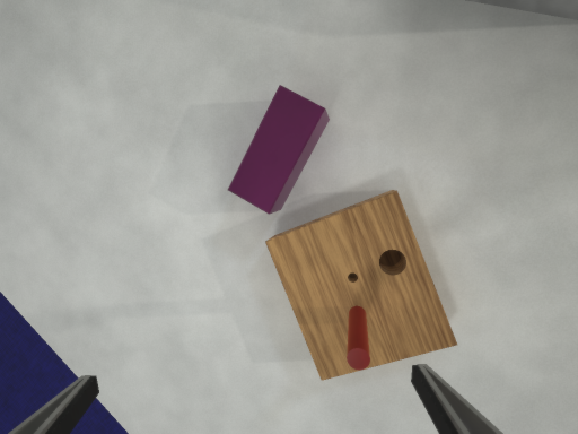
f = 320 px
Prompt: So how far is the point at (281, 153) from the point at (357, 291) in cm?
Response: Approximately 8 centimetres

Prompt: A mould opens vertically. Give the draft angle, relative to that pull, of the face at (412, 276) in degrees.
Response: Approximately 90 degrees

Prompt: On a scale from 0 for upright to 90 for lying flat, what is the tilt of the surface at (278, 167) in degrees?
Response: Approximately 90 degrees

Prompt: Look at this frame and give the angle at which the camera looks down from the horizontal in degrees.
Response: Approximately 77 degrees

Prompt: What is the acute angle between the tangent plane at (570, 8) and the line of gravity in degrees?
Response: Approximately 0 degrees

